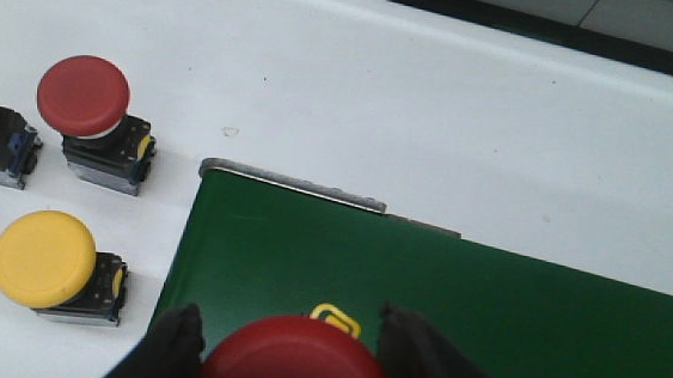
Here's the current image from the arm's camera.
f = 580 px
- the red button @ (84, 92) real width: 37 millimeters
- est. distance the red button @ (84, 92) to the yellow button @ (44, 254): 71 millimeters
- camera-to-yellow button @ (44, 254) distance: 223 millimeters
